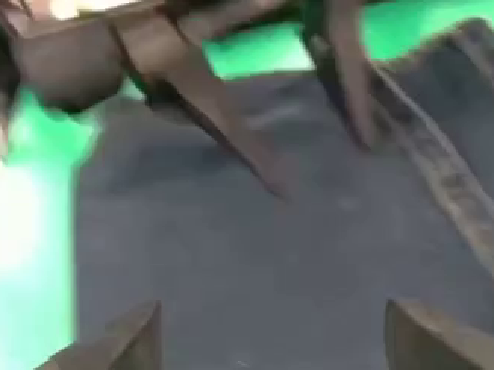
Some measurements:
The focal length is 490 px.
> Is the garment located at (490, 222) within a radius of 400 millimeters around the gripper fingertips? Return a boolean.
True
